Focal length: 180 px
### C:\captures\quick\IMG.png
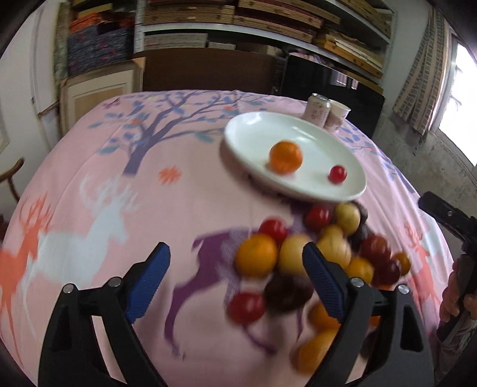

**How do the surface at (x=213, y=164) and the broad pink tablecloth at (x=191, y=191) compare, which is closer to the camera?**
the broad pink tablecloth at (x=191, y=191)

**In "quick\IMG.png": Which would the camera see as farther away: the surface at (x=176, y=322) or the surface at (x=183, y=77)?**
the surface at (x=183, y=77)

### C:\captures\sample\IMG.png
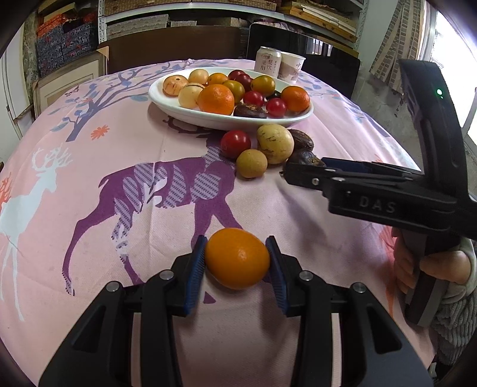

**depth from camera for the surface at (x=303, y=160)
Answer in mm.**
171 millimetres

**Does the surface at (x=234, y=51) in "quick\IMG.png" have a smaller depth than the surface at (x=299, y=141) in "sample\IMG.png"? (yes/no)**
no

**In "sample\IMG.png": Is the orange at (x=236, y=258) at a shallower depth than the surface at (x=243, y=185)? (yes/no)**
yes

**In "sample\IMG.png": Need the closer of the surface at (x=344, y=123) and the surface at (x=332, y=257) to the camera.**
the surface at (x=332, y=257)

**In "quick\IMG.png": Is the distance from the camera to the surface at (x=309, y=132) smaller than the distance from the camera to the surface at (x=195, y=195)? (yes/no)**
no

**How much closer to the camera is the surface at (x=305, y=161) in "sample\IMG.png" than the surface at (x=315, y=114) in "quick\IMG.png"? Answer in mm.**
244 millimetres

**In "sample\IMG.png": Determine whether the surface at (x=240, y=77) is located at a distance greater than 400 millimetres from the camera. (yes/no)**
no

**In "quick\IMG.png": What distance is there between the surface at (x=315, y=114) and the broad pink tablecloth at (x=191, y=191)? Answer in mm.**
387 millimetres

